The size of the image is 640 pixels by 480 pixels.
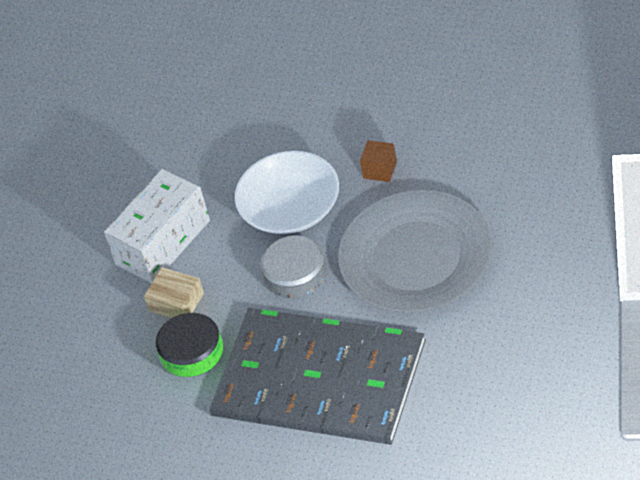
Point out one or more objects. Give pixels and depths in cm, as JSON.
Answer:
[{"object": "block", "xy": [173, 293], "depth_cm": 322.4}, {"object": "bowl", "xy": [287, 192], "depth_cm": 334.1}]

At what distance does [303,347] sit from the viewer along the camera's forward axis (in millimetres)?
3157

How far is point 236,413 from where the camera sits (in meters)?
3.108

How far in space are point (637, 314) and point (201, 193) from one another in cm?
61.4

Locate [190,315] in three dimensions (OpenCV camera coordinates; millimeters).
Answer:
(-170, 99, 3193)

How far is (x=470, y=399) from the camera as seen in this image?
3083mm

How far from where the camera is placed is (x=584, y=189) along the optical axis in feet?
10.723

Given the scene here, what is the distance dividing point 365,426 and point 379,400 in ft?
0.138

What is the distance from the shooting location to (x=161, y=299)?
322.0 centimetres

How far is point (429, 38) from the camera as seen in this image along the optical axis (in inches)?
137.28

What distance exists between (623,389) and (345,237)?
450 millimetres

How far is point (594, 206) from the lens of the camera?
3247mm

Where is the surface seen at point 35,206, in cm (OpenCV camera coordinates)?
(-39.7, -4.7, 340.2)

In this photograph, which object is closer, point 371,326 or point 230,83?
point 371,326

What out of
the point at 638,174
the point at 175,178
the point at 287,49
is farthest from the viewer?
the point at 287,49

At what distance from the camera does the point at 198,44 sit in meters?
3.551

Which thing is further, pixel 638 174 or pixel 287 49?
pixel 287 49

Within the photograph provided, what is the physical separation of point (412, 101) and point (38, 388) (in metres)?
0.669
